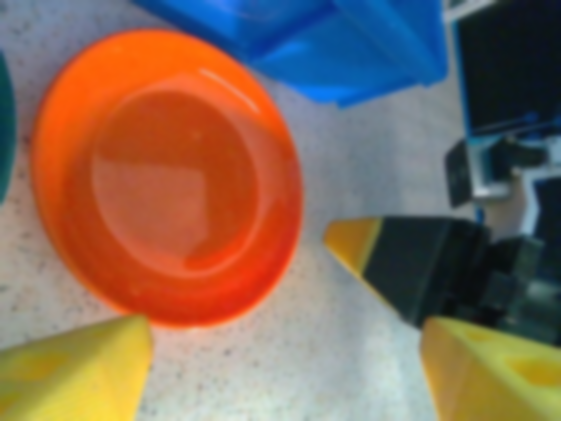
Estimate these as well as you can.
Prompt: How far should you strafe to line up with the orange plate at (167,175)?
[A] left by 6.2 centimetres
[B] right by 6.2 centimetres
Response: A

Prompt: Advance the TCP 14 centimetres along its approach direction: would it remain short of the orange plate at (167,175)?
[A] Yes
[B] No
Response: B

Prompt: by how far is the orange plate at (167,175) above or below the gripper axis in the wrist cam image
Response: up by 0.8 centimetres

